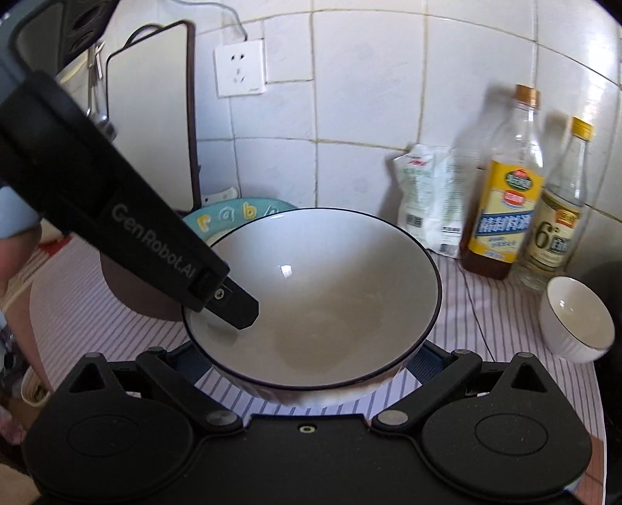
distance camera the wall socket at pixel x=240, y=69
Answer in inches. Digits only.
13.8
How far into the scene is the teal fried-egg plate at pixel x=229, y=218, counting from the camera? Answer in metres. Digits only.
0.415
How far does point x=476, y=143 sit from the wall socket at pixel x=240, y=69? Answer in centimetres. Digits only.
35.1
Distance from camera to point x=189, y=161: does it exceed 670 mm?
Nope
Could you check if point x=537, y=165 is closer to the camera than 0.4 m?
Yep
